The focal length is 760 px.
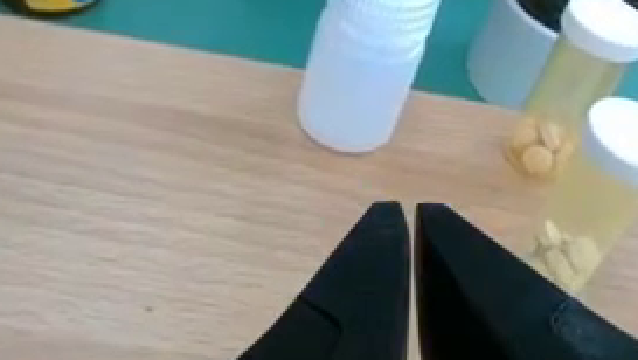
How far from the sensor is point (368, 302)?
7.6 centimetres

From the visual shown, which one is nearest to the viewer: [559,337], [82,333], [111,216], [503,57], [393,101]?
[559,337]

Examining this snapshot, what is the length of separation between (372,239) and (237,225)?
128mm

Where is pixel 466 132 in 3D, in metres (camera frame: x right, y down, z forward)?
(0.052, -0.017, 0.265)

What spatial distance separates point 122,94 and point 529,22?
303mm

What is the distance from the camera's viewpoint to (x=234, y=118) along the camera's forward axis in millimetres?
246

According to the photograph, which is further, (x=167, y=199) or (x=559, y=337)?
(x=167, y=199)

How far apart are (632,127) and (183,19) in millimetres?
363

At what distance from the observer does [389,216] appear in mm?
101

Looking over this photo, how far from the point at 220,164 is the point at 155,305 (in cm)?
5.2

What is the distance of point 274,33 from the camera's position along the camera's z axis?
0.51 metres

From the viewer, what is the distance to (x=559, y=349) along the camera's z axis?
0.07 meters

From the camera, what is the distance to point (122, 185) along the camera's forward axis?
0.715 feet

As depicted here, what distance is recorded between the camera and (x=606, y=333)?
7.0 centimetres

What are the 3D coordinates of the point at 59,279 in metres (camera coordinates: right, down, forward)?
(-0.064, 0.024, 0.194)

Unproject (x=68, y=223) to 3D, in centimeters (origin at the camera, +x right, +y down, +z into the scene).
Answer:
(-6.6, 1.1, 20.6)

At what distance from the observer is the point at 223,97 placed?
0.25 metres

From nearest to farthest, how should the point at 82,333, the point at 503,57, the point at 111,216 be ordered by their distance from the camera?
the point at 82,333
the point at 111,216
the point at 503,57

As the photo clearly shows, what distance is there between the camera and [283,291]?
8.09 inches

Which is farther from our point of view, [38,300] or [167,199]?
[167,199]

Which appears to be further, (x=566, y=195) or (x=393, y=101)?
(x=393, y=101)

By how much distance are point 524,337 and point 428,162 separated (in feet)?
0.60

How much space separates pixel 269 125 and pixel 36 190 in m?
0.07
